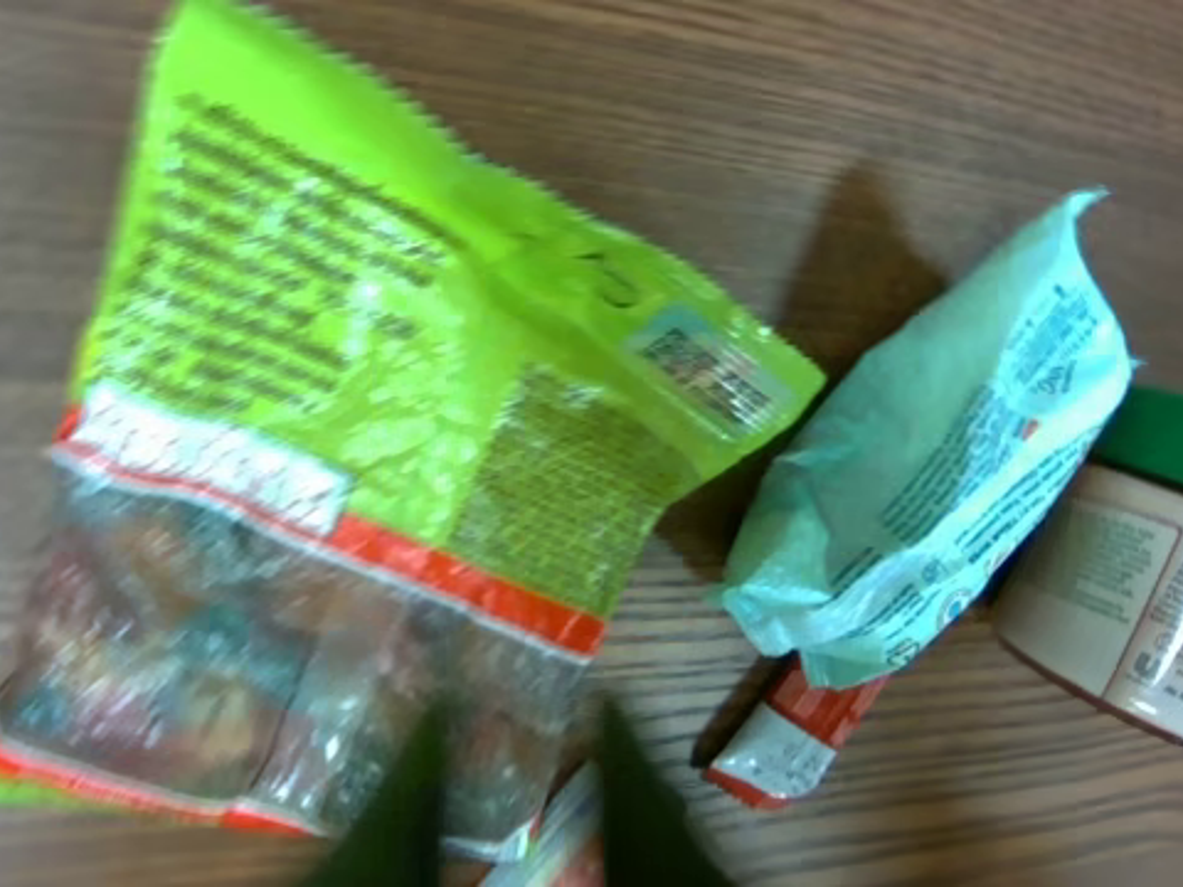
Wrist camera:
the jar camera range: 20.1 cm
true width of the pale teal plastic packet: 6.2 cm
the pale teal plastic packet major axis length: 11.4 cm
